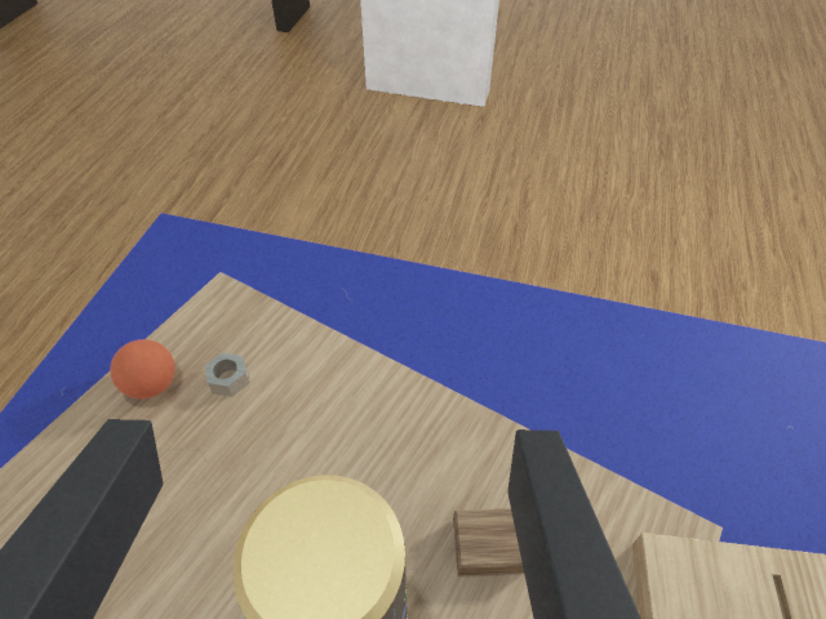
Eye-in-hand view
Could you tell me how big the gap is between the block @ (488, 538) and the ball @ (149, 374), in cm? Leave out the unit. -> 20.6
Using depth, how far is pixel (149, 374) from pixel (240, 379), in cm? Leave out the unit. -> 5.8
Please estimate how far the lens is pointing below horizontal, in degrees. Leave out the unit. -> 50
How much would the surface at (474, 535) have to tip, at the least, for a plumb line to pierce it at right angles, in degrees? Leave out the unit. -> 0
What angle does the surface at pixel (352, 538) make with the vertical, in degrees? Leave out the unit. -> 90
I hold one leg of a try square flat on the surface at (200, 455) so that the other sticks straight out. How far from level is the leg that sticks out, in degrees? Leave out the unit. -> 90
